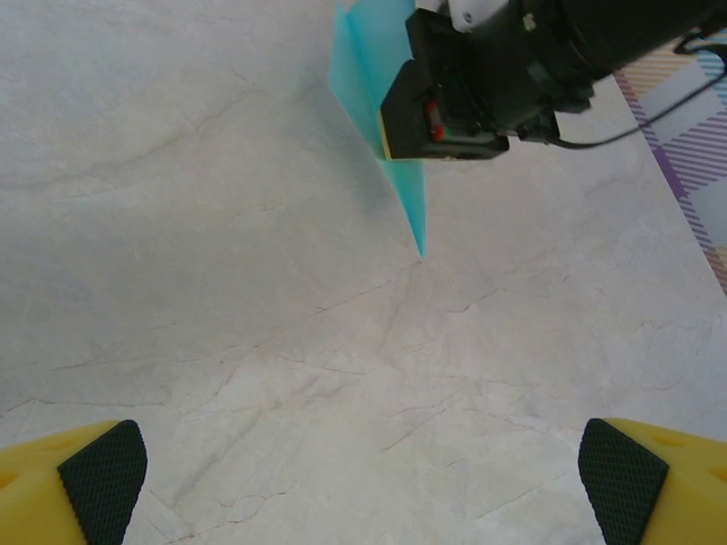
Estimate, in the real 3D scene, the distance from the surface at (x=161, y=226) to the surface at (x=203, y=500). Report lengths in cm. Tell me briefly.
Straight-line distance, the surface at (x=161, y=226) to the surface at (x=203, y=500): 15.9 cm.
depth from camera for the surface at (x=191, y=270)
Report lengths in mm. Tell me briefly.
The depth of the surface at (x=191, y=270) is 272 mm.
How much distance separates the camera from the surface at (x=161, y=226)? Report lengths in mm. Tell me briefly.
In this image, the depth of the surface at (x=161, y=226) is roughly 274 mm.
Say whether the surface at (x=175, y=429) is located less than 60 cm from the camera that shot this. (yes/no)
yes
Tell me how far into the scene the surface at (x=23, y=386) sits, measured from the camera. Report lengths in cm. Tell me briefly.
Along the camera's viewing axis, the surface at (x=23, y=386) is 21.4 cm out.
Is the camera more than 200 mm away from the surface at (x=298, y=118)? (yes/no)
yes
